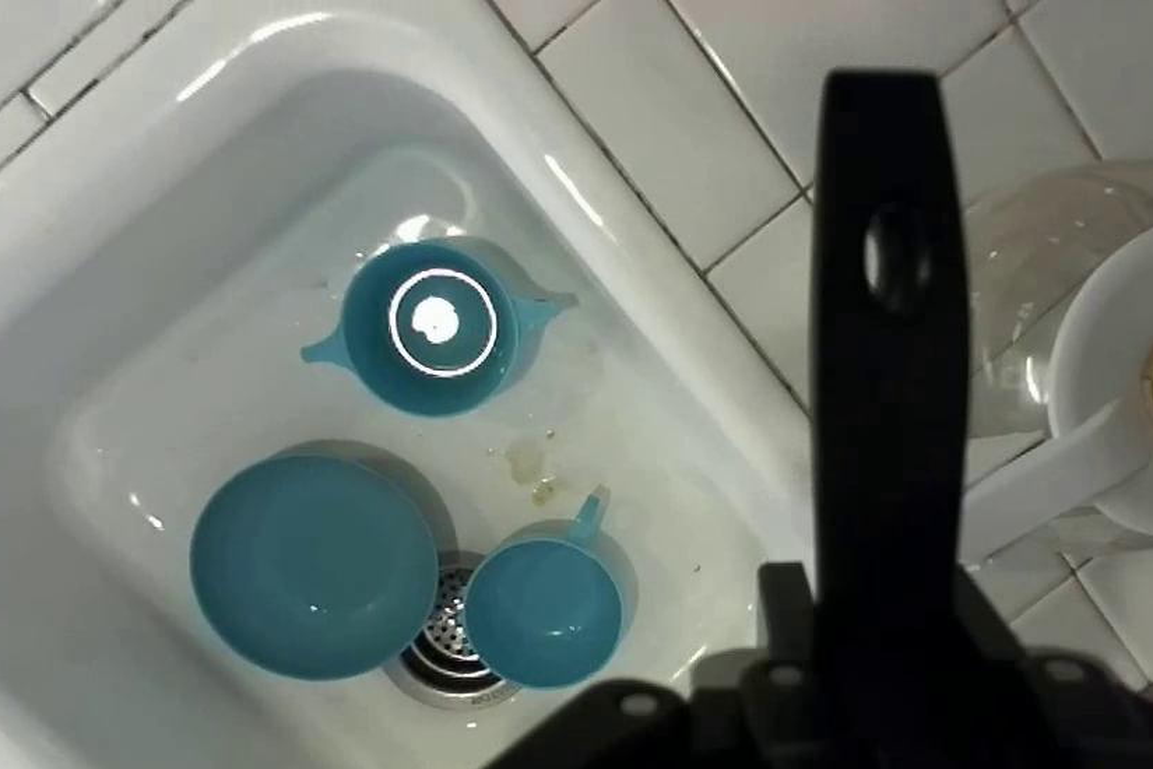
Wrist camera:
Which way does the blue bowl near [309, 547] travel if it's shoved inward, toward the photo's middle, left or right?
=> right
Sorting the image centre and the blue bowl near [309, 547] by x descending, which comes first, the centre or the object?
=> the centre
